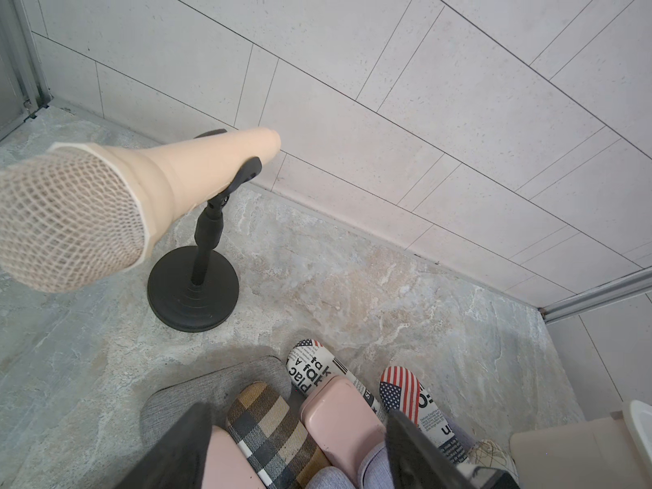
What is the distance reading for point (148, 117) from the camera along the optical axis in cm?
43.7

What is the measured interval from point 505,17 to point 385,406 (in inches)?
18.10

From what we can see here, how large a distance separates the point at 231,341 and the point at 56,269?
27.6 centimetres

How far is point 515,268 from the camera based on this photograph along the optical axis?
0.653 meters

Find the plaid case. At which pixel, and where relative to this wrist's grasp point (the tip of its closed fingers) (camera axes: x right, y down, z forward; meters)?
[272,424], offset (-0.045, 0.111, 0.166)

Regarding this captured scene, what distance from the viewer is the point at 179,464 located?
6.3 cm

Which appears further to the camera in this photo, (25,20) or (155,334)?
(25,20)

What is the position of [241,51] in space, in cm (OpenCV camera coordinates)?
(-11.9, -24.7, 37.5)

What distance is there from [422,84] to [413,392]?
0.390 meters

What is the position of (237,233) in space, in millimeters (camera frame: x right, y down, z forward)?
(-142, -16, 420)

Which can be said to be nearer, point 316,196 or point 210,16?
point 210,16

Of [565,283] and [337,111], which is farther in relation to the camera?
[565,283]

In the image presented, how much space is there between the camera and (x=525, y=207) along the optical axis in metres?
0.535

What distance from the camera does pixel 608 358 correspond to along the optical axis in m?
0.640

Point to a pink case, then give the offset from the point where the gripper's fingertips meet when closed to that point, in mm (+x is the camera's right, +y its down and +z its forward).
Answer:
(339, 419), offset (23, 125, 202)

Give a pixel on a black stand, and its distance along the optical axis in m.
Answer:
(193, 287), 0.327 m

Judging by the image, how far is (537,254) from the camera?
618 mm

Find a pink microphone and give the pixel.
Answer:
[60,220]

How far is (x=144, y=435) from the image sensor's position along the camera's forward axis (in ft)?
0.738

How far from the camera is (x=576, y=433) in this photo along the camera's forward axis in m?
0.388

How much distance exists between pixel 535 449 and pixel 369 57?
0.572m
